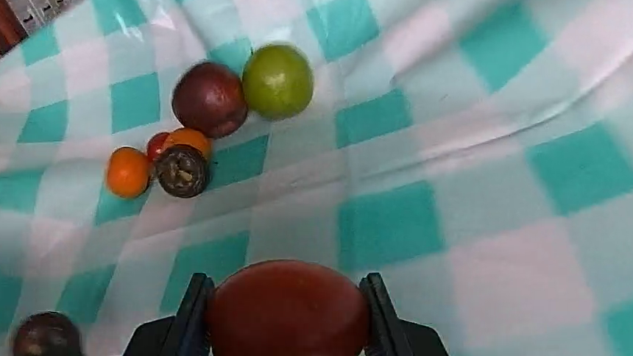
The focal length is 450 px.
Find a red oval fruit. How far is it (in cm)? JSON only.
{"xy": [286, 323], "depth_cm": 9.9}
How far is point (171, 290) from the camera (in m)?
0.270
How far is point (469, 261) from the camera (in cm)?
19.5
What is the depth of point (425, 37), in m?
0.329
